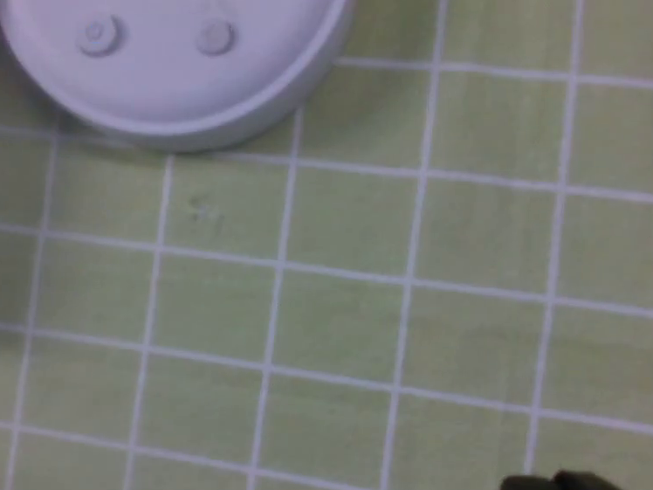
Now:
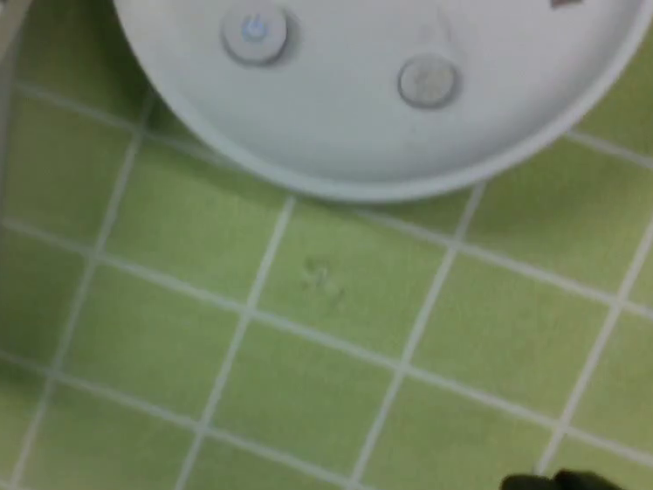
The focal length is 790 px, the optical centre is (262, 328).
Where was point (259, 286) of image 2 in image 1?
[162, 228]
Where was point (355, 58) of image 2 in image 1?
[169, 36]
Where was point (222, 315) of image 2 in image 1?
[140, 256]
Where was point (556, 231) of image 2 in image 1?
[367, 133]
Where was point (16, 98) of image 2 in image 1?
out of view
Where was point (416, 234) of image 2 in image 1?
[266, 161]
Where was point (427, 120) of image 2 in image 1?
[227, 64]
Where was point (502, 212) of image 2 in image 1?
[324, 130]
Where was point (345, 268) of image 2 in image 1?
[220, 199]
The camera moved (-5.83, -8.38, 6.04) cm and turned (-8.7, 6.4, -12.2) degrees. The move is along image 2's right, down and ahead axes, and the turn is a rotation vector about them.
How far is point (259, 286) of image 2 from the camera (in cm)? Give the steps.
In image 1: (162, 228)
Lens distortion: small
Without the rotation = (162, 228) rotated by (8.7, -6.4, 12.2) degrees = (104, 70)
Disparity in y = 70 - 286 = -216 px
Pixels from centre = 70 - 328 = -258 px
Depth = (focal length × move down - pixels from centre × move ahead) / disparity = (790 × (-8.38) - (-258) × 6.04) / (-216) = (-6620.2 - (-1558.32)) / (-216) = -5061.88 / (-216) = 23.4 cm
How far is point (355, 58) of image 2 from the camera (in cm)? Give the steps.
In image 1: (169, 36)
Lens distortion: small
Without the rotation = (169, 36) rotated by (8.7, -6.4, 12.2) degrees = (152, -140)
Disparity in x = 152 - 355 = -203 px
Pixels from centre = 152 - 262 = -110 px
Depth = (focal length × move right - pixels from centre × move ahead) / disparity = (790 × (-5.83) - (-110) × 6.04) / (-203) = (-4605.7 - (-664.4)) / (-203) = -3941.3 / (-203) = 19.4 cm
